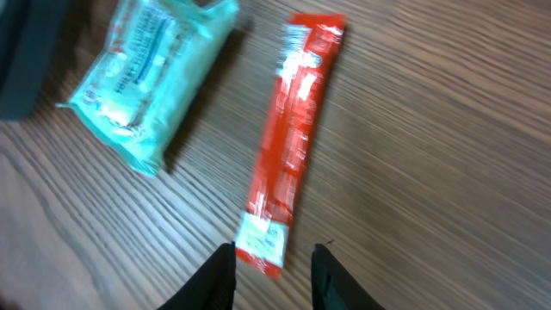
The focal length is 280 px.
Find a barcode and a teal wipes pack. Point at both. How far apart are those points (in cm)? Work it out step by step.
Barcode: pixel (295, 33), depth ≈ 16.2 cm
Teal wipes pack: pixel (131, 99), depth ≈ 17.5 cm
Difference across the image ≈ 10.9 cm
Depth difference = 17.5 - 16.2 = 1.3 cm
Straight-line distance = sqrt(difference across the image^2 + depth difference^2) = sqrt(10.9^2 + 1.3^2) = 11.0 cm
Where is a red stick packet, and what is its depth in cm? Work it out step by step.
Location: (312, 37)
Edge pixels: (263, 135), (308, 146)
Apparent size = sqrt((308 - 263)^2 + (146 - 135)^2) = 46 px
Real size ≈ 2.7 cm
Distance = focal length * real size / apparent size = 280 * 2.7 / 46 = 16.4 cm
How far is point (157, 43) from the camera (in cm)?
16.8
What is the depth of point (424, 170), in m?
0.14
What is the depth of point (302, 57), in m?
0.16
